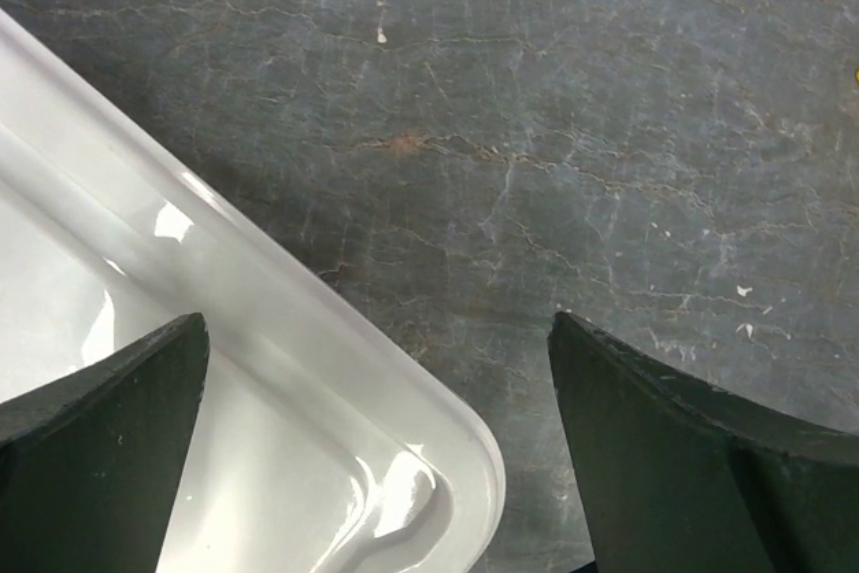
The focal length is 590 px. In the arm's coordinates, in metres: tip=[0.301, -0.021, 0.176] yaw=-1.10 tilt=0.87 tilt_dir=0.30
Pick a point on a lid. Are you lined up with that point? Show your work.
Lid: pixel (14, 236)
Going straight down, the gripper lands at: (363, 319)
Error right in the picture ≈ -0.099 m
Error up in the picture ≈ 0.024 m
Picture right, in the arm's axes = (cos(yaw), sin(yaw)) = (cos(-1.10), sin(-1.10)) = (0.454, -0.891)
Picture up, in the arm's axes = (-sin(yaw), cos(yaw)) = (0.891, 0.454)
Move = error right × picture right + error up × picture up = -0.099 × (0.454, -0.891) + 0.024 × (0.891, 0.454) = (-0.024, 0.099) m
Target = tip + move = (0.301, -0.021) + (-0.024, 0.099) = (0.277, 0.078) m
Length of the move = √((-0.024)² + 0.099²) = 0.102 m
Lined up (within 0.02 m)? 0.102 ≥ 0.02, so no
